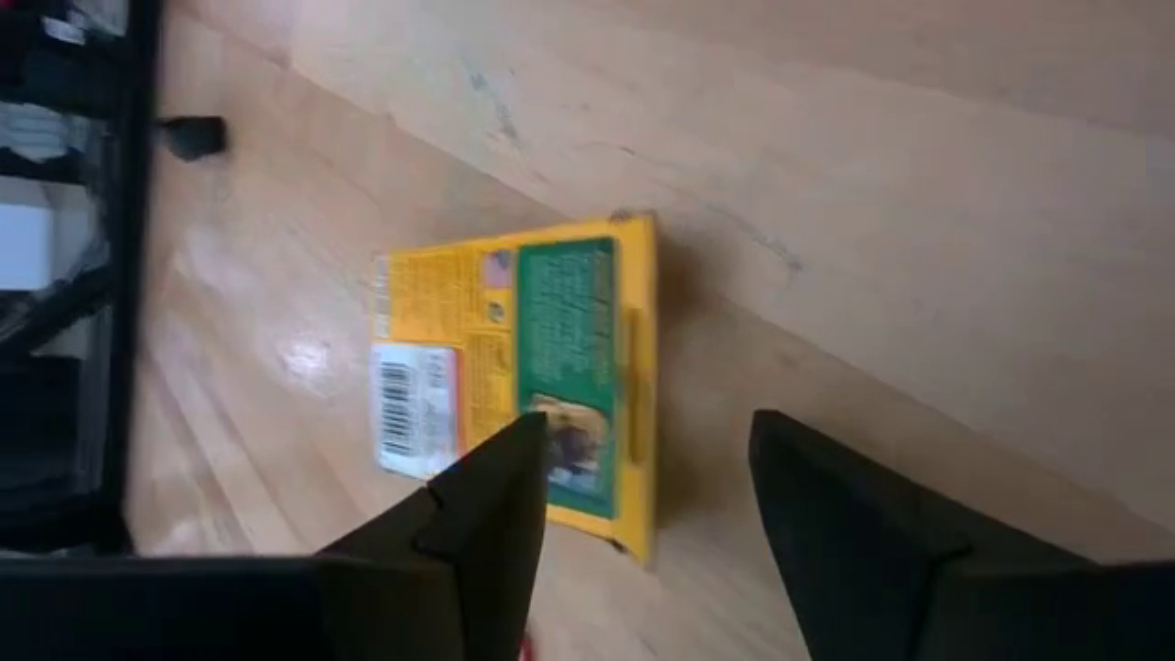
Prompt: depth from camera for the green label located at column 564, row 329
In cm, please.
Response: About 12.9 cm.

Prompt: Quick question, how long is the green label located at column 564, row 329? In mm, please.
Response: Around 58 mm, longest side.

